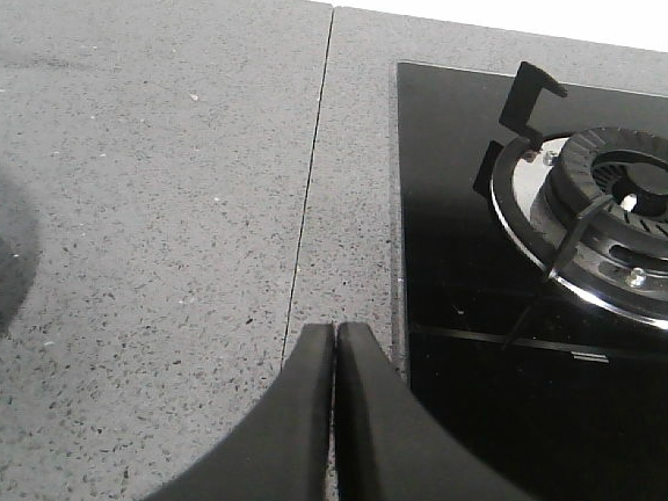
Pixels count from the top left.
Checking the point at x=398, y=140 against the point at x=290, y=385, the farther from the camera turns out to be the point at x=398, y=140.
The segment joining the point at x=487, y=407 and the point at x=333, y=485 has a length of 7.6 cm.
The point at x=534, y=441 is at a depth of 25.2 cm.
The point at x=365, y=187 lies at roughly 36.3 cm from the camera.
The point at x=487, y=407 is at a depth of 26.0 cm.
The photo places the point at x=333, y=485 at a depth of 23.4 cm.
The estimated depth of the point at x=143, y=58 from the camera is 43.7 cm.
